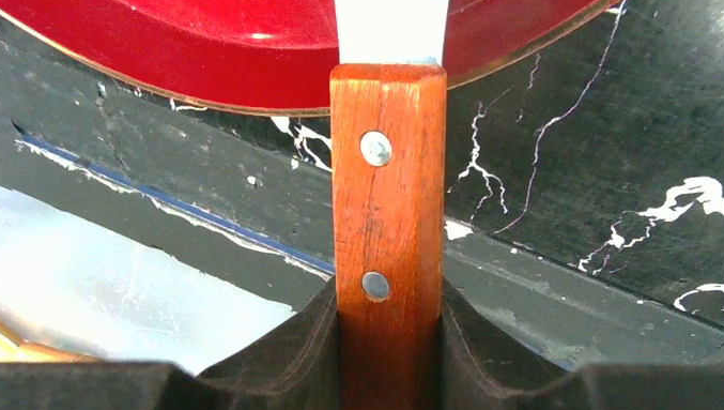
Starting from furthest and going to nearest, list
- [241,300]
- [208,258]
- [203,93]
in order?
[241,300]
[208,258]
[203,93]

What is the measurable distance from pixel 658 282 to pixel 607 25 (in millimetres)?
100

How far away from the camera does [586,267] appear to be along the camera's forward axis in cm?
17.1

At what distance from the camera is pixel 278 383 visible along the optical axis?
0.062 meters

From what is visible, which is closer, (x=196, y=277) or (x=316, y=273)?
(x=316, y=273)

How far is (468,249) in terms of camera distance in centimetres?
19.4

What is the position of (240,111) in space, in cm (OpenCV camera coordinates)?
(-3.9, -3.0, 15.5)

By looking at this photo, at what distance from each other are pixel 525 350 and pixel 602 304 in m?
0.122

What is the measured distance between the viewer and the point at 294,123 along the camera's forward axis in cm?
18.3

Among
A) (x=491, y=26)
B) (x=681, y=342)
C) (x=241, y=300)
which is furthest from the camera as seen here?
(x=241, y=300)

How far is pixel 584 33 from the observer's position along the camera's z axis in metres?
0.119

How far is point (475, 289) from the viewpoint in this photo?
0.209m

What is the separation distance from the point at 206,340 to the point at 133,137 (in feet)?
0.674

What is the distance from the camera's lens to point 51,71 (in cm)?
22.3

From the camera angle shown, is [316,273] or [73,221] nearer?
[316,273]

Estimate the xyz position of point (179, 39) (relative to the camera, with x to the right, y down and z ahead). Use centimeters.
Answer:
(-6.2, -5.6, 16.4)

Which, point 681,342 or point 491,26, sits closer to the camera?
point 491,26

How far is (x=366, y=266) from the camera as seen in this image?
0.100 metres

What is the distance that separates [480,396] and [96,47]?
170 millimetres

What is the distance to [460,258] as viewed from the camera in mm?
200

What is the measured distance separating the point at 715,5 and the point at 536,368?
9.7 cm

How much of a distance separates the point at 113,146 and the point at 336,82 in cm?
19.8

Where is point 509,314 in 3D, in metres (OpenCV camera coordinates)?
(0.069, 0.051, 0.211)
